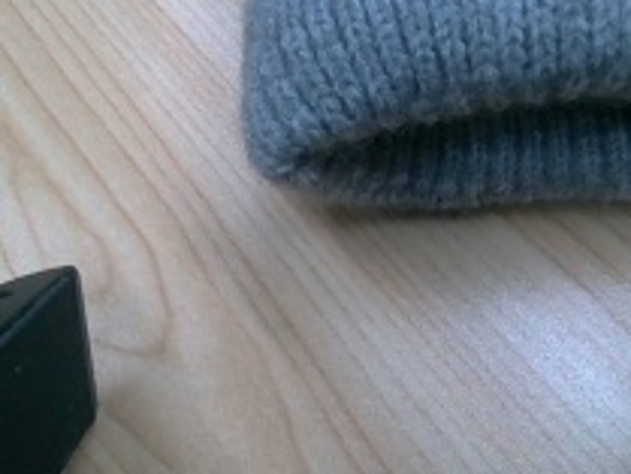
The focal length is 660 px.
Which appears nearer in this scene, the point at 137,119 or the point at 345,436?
the point at 345,436

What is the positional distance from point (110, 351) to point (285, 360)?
1.05 inches

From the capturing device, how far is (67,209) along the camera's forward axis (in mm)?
113

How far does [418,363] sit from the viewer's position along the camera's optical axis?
0.10m

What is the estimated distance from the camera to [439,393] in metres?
0.10

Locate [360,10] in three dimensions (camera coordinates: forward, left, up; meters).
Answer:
(0.080, -0.006, 0.028)

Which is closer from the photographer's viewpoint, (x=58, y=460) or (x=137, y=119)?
(x=58, y=460)

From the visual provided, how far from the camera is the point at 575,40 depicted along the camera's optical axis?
0.247 feet

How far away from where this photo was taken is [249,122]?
0.09 metres

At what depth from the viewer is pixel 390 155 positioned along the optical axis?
0.10m

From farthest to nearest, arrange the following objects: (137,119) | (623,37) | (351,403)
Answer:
(137,119)
(351,403)
(623,37)

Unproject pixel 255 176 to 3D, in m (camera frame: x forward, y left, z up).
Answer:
(0.114, 0.010, 0.010)

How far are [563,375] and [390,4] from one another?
0.193ft

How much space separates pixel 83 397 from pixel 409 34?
0.06m

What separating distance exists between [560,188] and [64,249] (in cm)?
8.0

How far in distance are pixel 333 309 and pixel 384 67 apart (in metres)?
0.04

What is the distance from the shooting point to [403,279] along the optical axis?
104 mm

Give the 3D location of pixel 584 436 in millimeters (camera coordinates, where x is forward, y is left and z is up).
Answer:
(92, -39, -29)

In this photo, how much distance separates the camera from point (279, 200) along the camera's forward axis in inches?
4.41

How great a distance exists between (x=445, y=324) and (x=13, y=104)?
88 millimetres

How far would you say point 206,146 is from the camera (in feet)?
0.39

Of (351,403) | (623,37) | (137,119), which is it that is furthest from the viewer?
(137,119)

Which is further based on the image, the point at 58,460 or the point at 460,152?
the point at 460,152
